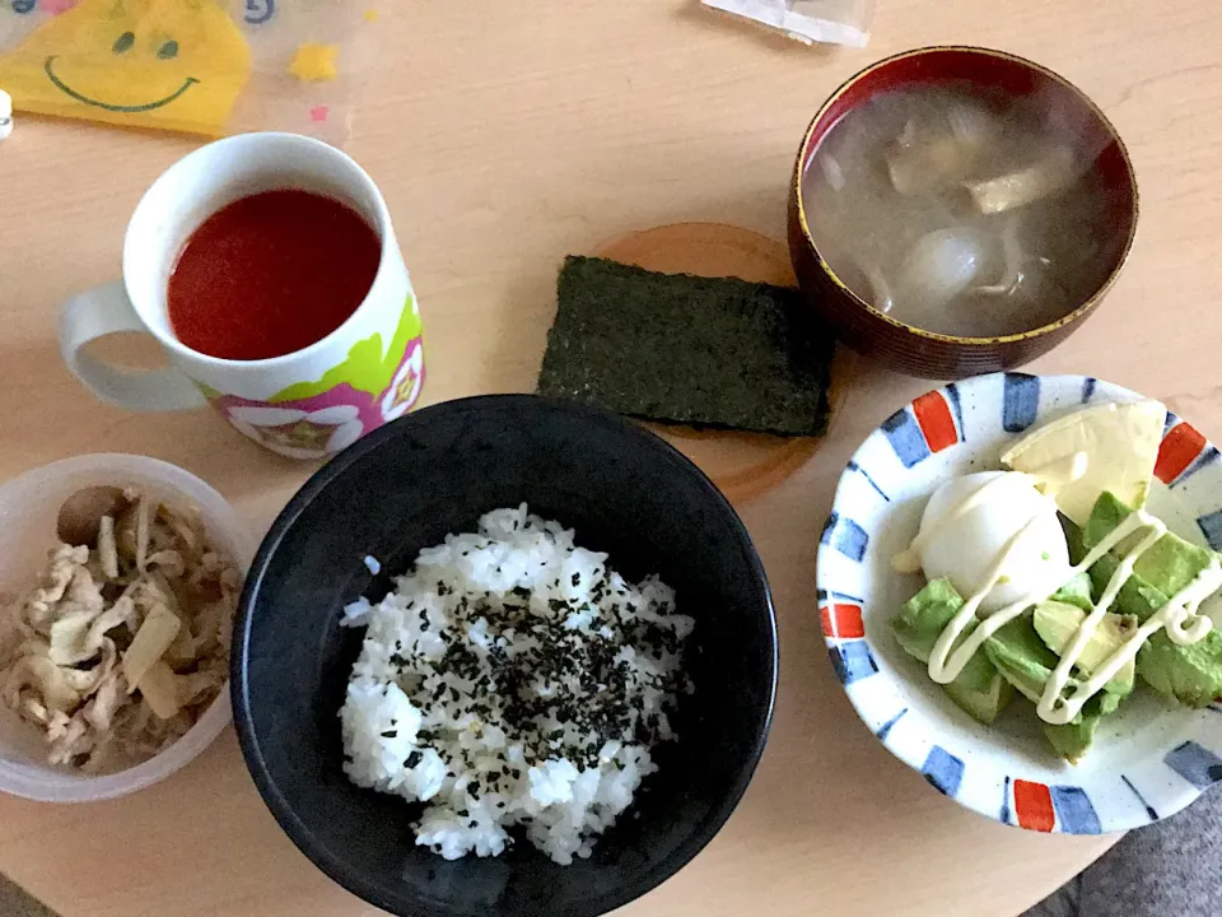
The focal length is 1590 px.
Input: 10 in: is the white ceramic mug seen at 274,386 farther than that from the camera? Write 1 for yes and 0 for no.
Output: 1
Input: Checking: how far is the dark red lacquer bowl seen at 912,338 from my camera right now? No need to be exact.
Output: around 51 cm
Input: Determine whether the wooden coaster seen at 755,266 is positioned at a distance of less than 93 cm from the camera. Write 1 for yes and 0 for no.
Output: 1
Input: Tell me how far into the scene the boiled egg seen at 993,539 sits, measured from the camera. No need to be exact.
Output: around 50 cm
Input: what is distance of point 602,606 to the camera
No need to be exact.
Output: around 52 cm
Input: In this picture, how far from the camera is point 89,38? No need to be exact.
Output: around 60 cm
